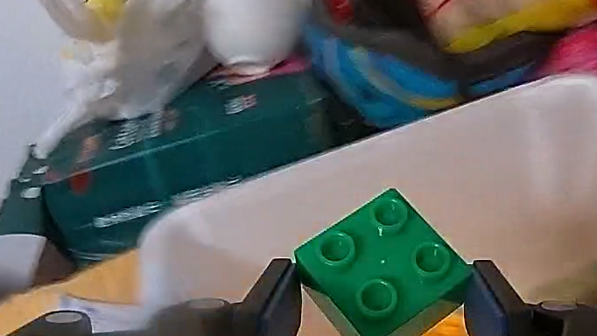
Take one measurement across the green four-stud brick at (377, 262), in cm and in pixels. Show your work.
Physical span ≈ 3.3 cm
Edge pixels: (343, 218), (428, 329)
Span in pixels = √((428 − 343)² + (329 − 218)²) = 140 px
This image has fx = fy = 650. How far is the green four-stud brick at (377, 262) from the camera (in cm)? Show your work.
Distance from the camera = focal length × physical span / span in pixels = 650 × 3.3 / 140 = 15.3 cm
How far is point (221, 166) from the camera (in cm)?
52.9
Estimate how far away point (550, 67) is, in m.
0.55
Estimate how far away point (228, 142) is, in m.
0.53
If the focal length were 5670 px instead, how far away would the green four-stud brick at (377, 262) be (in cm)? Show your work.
Distance from the camera = focal length × physical span / span in pixels = 5670 × 3.3 / 140 = 133.7 cm
